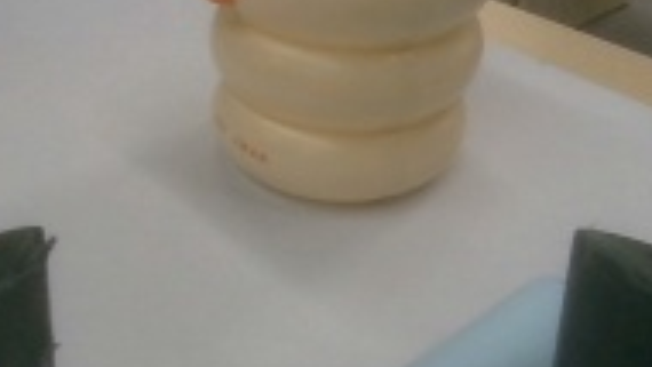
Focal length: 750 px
Q1. Range to the cup near x=355, y=53?
A1. 257 millimeters

Q2. how far away is the surface at x=502, y=173 from the camera in this shot
A2. 321 millimeters

Q3. How far away from the viewer does the surface at x=468, y=1 sit?
A3. 259 millimeters

Q4. Which lies at a shorter distance from the camera: the surface at x=204, y=66 or the surface at x=351, y=166?
A4. the surface at x=351, y=166

Q5. What's the distance to the surface at x=489, y=217 from the camera position?
A5. 295 millimeters

Q6. what depth is the surface at x=382, y=29 at
A6. 249 millimeters

